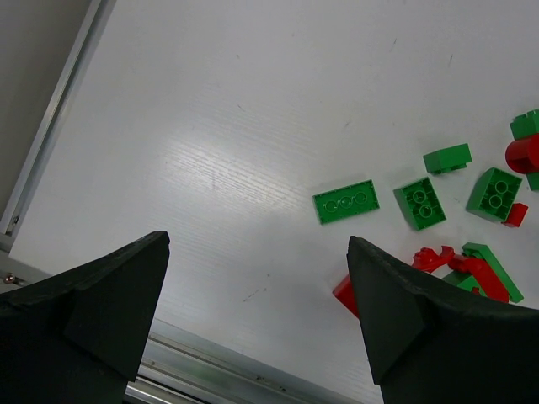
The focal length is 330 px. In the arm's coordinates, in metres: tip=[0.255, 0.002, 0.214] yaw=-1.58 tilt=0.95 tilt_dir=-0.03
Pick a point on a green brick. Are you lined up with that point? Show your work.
Green brick: at (422, 209)
Going straight down, the gripper lands at: (261, 234)
Error right in the picture ≈ 0.166 m
Error up in the picture ≈ 0.026 m
Picture right, in the arm's axes = (cos(yaw), sin(yaw)) = (cos(-1.58), sin(-1.58)) = (-0.009, -1.000)
Picture up, in the arm's axes = (-sin(yaw), cos(yaw)) = (1.000, -0.009)
Move = error right · picture right + error up · picture up = 0.166 · (-0.009, -1.000) + 0.026 · (1.000, -0.009) = (0.025, -0.166) m
Target = tip + move = (0.255, 0.002) + (0.025, -0.166) = (0.280, -0.164) m
Length of the move = √(0.025² + (-0.166)²) = 0.168 m
Lined up (within 0.02 m)? 0.168 ≥ 0.02, so no
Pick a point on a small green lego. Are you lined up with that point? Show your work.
Small green lego: at (450, 159)
Going straight down, the gripper lands at: (261, 234)
Error right in the picture ≈ 0.185 m
Error up in the picture ≈ 0.075 m
Picture right, in the arm's axes = (cos(yaw), sin(yaw)) = (cos(-1.58), sin(-1.58)) = (-0.009, -1.000)
Picture up, in the arm's axes = (-sin(yaw), cos(yaw)) = (1.000, -0.009)
Move = error right · picture right + error up · picture up = 0.185 · (-0.009, -1.000) + 0.075 · (1.000, -0.009) = (0.073, -0.186) m
Target = tip + move = (0.255, 0.002) + (0.073, -0.186) = (0.328, -0.184) m
Length of the move = √(0.073² + (-0.186)²) = 0.200 m
Lined up (within 0.02 m)? 0.200 ≥ 0.02, so no
